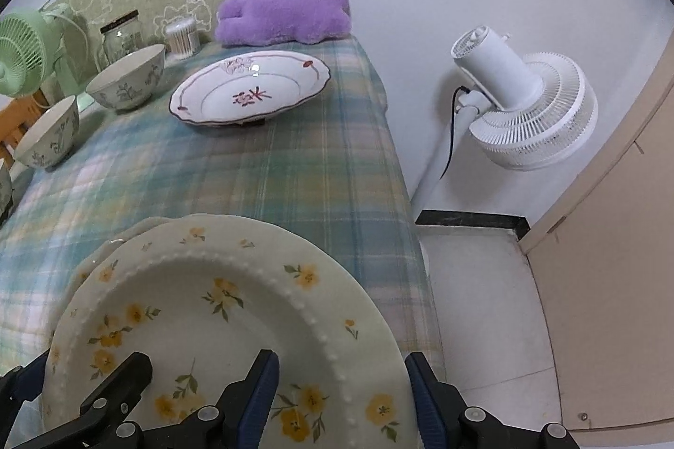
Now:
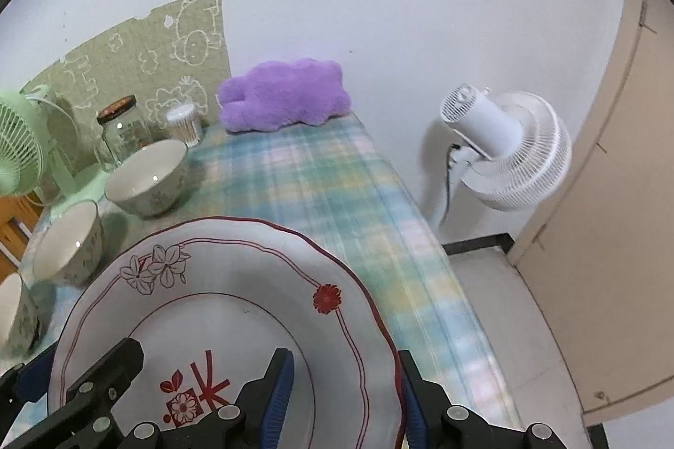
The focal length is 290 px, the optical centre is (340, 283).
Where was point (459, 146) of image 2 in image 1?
[468, 90]
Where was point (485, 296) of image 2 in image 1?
[486, 276]
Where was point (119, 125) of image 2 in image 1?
[118, 34]
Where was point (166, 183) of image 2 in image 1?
[133, 76]
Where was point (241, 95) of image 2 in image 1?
[238, 12]
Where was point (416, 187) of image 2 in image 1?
[426, 137]
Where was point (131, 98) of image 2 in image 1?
[133, 11]
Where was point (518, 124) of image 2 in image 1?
[538, 78]
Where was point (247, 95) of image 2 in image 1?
[243, 12]
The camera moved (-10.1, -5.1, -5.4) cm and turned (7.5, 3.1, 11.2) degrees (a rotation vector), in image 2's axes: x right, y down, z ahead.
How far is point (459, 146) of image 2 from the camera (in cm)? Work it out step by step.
In image 1: (468, 90)
Lens distortion: too large to triangulate
Estimated depth ≈ 51.0 cm
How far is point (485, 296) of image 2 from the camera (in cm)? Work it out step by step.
In image 1: (486, 276)
Lens distortion: too large to triangulate
Estimated depth ≈ 111.3 cm
